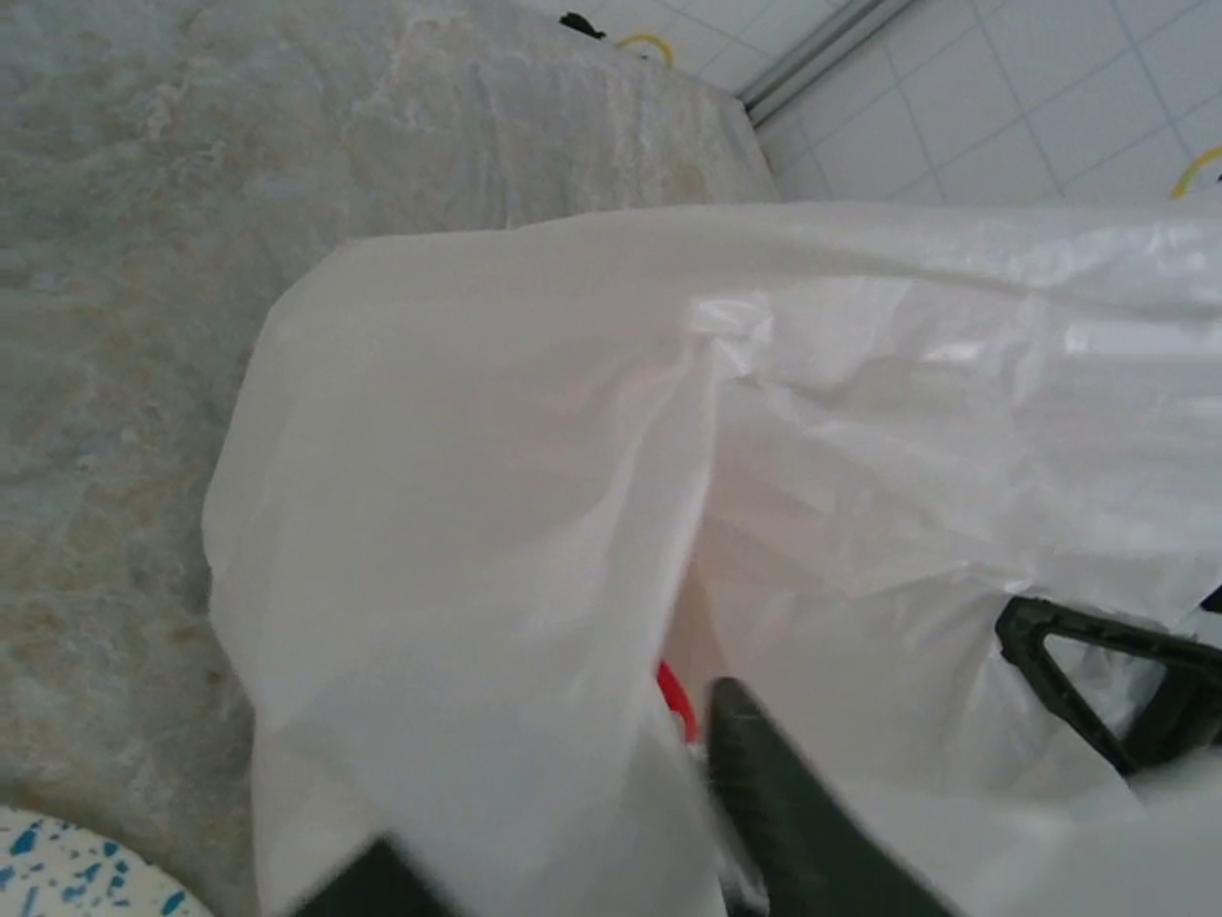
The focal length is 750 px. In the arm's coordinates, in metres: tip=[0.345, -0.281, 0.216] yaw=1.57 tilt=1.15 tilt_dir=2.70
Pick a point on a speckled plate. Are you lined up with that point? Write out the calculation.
Speckled plate: pixel (62, 870)
Spot straight below the gripper: (161, 801)
Gap right in the picture: about -0.022 m
Gap up in the picture: about -0.018 m
Picture right, in the arm's axes = (cos(yaw), sin(yaw)) = (cos(1.57), sin(1.57)) = (0.001, 1.000)
Picture up, in the arm's axes = (-sin(yaw), cos(yaw)) = (-1.000, 0.001)
Move = gap right * picture right + gap up * picture up = -0.022 * (0.001, 1.000) + (-0.018) * (-1.000, 0.001) = (0.018, -0.022) m
Target = tip + move = (0.345, -0.281) + (0.018, -0.022) = (0.363, -0.303) m
Distance to move = sqrt(0.018^2 + (-0.022)^2) = 0.028 m
Lined up (within 0.02 m)? 0.028 >= 0.02, so no
